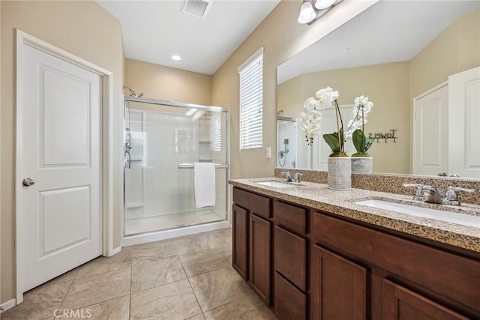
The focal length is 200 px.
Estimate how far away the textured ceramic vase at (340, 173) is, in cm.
129.1
